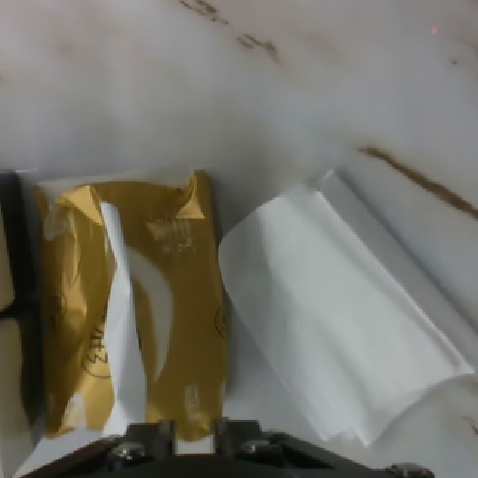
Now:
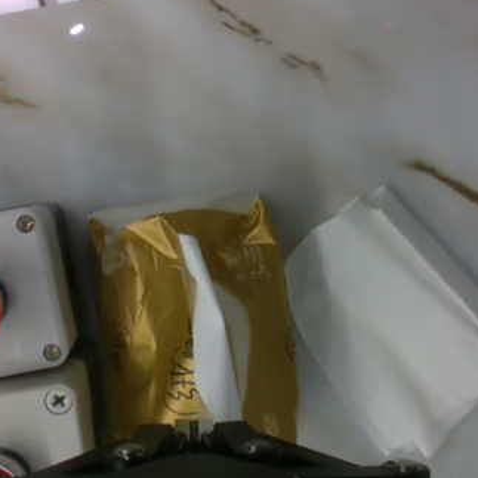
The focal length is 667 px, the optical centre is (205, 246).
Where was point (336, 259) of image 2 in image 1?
[280, 241]
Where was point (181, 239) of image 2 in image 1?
[102, 206]
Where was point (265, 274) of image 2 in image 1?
[191, 248]
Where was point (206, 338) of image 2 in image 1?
[116, 303]
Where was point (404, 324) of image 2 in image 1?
[346, 310]
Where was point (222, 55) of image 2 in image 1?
[178, 33]
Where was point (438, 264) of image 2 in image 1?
[382, 251]
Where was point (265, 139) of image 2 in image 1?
[217, 118]
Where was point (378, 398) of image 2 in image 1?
[318, 383]
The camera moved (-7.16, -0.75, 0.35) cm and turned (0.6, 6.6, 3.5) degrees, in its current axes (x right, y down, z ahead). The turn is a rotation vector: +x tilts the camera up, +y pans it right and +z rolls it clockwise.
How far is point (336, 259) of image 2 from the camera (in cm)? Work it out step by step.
In image 1: (280, 241)
Lens distortion: small
Corrected for the turn = (280, 241) rotated by (-0.6, -6.6, -3.5) degrees = (203, 246)
Disparity in x = 203 - 336 = -133 px
Pixels from centre = 203 - 205 = -2 px
Depth = (focal length × move right - pixels from centre × move ahead) / disparity = (667 × (-7.16) - (-2) × 0.35) / (-133) = (-4775.72 - (-0.7)) / (-133) = -4775.02 / (-133) = 35.9 cm
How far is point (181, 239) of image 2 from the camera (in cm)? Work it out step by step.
In image 1: (102, 206)
Lens distortion: small
Corrected for the turn = (102, 206) rotated by (-0.6, -6.6, -3.5) degrees = (20, 221)
Disparity in x = 20 - 181 = -161 px
Pixels from centre = 20 - 205 = -185 px
Depth = (focal length × move right - pixels from centre × move ahead) / disparity = (667 × (-7.16) - (-185) × 0.35) / (-161) = (-4775.72 - (-64.75)) / (-161) = -4710.97 / (-161) = 29.3 cm
